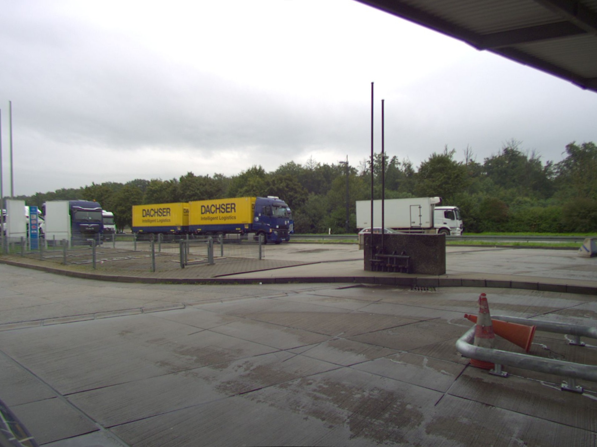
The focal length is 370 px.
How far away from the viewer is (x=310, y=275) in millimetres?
9911

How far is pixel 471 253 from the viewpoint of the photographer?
63.9 feet

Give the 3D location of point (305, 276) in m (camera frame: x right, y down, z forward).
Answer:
(0.18, 1.33, 9.71)

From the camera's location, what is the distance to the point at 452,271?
10392 mm

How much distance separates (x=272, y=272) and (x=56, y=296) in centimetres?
528

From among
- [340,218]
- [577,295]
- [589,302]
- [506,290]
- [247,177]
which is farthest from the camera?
[247,177]

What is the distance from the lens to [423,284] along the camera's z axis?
30.0 ft

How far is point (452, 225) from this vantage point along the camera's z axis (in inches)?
1369

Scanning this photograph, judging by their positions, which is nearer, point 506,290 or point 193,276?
point 506,290

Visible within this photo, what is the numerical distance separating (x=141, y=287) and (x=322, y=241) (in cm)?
2426

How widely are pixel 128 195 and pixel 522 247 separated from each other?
208 feet

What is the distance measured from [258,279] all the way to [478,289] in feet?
16.8

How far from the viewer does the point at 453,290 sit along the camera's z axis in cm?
842

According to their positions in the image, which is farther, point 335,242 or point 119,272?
point 335,242

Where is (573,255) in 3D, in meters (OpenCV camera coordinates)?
(12.52, 1.42, 17.24)

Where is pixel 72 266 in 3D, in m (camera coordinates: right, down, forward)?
(-8.07, 1.48, 13.16)

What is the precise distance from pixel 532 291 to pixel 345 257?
32.9 feet

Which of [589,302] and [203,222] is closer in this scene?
[589,302]

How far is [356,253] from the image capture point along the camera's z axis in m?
20.2

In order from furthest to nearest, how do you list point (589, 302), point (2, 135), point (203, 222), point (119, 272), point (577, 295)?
point (203, 222)
point (2, 135)
point (119, 272)
point (577, 295)
point (589, 302)

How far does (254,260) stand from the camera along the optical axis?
14427 mm

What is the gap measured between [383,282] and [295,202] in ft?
145

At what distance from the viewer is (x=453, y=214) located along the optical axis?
34.7m
